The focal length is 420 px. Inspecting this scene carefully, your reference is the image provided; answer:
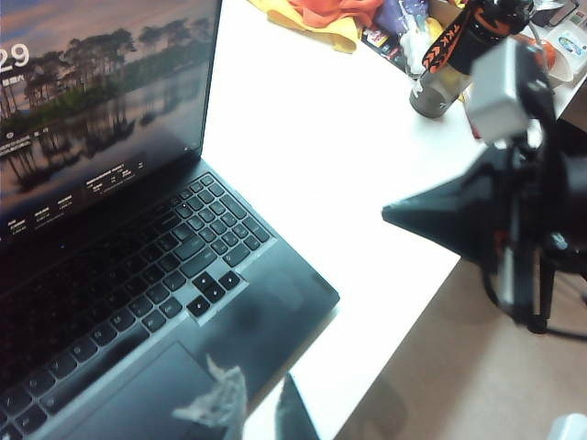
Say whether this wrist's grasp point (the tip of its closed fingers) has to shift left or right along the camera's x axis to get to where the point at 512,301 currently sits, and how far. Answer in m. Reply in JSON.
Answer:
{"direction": "right", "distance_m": 0.118}

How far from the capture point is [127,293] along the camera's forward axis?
0.389m

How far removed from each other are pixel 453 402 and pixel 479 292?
0.440 metres

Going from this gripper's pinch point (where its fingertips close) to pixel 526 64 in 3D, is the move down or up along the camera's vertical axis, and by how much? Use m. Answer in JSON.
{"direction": "up", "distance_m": 0.116}

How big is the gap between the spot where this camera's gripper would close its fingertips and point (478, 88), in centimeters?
18.4

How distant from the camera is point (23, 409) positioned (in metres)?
0.320

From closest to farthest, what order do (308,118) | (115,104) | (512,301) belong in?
(512,301), (115,104), (308,118)

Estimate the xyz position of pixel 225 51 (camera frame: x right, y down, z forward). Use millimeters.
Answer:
(-116, -259, 638)

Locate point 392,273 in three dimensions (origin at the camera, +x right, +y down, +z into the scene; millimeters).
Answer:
(115, 67, 529)

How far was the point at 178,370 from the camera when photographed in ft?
1.213

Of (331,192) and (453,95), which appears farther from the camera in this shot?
(453,95)

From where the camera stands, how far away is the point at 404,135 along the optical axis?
0.681m

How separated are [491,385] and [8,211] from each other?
1.458 metres

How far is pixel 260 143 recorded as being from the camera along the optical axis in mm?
567

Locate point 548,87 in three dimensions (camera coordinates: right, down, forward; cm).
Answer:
(12.4, -6.7, 21.0)

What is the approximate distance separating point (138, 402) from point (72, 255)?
148 mm

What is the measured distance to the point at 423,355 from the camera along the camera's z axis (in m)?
1.354

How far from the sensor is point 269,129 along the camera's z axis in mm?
586

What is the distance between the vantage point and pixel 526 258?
228 mm

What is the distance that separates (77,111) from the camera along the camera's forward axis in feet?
1.011

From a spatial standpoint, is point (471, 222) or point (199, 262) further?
point (199, 262)

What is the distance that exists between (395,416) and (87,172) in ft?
3.777

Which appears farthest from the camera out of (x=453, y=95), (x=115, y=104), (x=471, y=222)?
(x=453, y=95)

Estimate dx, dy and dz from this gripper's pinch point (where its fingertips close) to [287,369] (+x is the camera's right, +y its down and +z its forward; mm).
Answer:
(-5, 113, 329)

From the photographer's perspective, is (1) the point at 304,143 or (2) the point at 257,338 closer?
(2) the point at 257,338

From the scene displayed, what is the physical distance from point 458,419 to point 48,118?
1.362 m

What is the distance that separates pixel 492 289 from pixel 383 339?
27.1 cm
